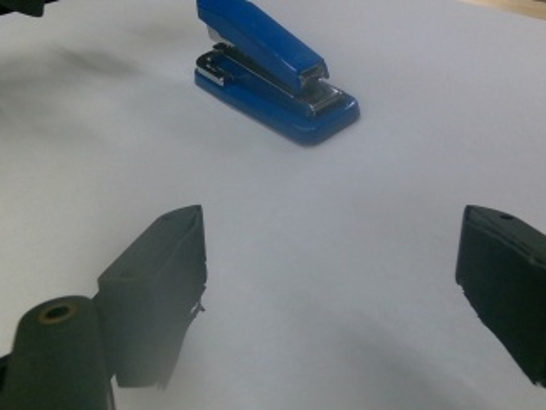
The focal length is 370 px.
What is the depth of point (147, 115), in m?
0.258
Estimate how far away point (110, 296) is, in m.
0.065
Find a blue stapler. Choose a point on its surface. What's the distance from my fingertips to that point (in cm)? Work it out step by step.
Where the fingertips would meet: at (327, 226), depth ≈ 11.2 cm
Blue stapler: at (261, 70), depth ≈ 23.8 cm
Forward = object depth - fingertip depth = 23.8 - 11.2 = 12.6 cm
Right of the fingertips ≈ -3.2 cm
Down from the fingertips ≈ -9.2 cm
Distance = √(forward² + right² + down²) = √(12.6² + (-3.2)² + (-9.2)²) = 15.9 cm
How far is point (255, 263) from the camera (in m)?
0.165
